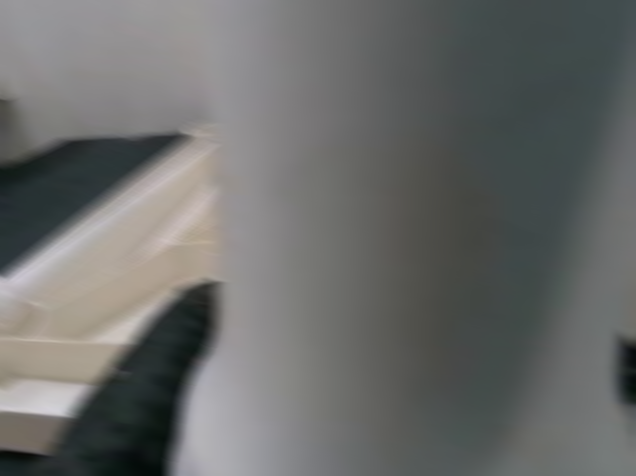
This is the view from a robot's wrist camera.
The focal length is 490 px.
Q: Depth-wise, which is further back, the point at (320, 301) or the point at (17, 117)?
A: The point at (17, 117).
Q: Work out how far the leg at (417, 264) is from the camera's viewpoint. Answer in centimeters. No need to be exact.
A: 6 centimetres.
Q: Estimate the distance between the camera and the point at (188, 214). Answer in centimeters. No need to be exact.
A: 50 centimetres.
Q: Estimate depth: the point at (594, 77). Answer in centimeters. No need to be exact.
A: 6 centimetres.
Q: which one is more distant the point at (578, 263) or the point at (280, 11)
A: The point at (280, 11).
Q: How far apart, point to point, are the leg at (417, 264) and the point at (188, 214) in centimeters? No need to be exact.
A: 46 centimetres.
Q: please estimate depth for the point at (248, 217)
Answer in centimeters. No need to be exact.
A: 7 centimetres.
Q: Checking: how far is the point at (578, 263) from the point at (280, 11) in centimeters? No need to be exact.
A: 7 centimetres.
